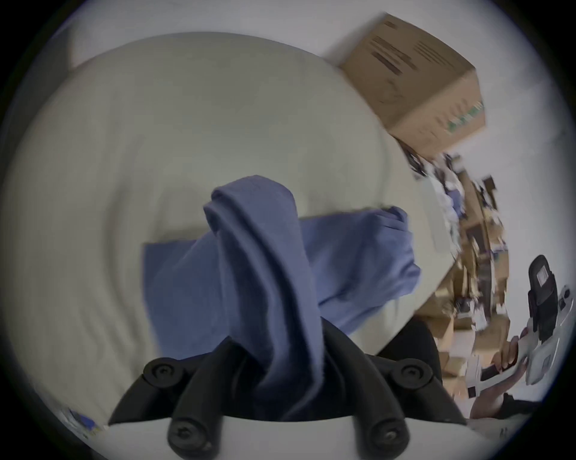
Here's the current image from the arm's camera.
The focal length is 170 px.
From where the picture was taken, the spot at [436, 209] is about 42.6cm away.
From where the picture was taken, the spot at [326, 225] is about 23.5cm away.
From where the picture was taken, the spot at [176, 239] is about 15.6cm away.
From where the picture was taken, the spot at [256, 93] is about 27.3cm away.
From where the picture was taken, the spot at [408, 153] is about 61.5cm away.
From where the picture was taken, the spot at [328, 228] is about 23.3cm away.
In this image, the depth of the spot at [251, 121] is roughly 24.4cm.
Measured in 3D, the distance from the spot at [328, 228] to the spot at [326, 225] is 0.6cm.
